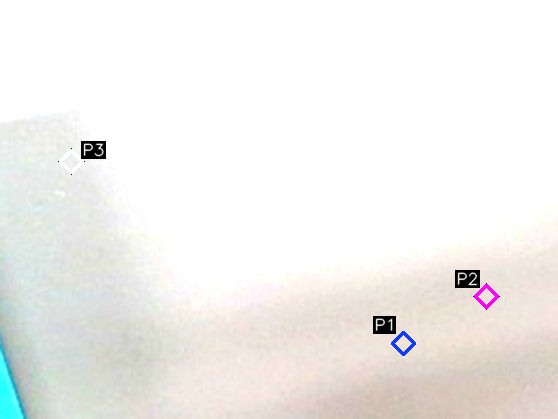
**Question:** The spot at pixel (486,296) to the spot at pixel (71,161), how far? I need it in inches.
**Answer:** ~11.7 inches

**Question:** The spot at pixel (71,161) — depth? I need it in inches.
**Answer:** ~23.4 inches

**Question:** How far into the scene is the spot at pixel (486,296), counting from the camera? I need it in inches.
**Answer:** ~22.3 inches

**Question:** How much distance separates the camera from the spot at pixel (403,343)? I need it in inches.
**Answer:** ~22.8 inches

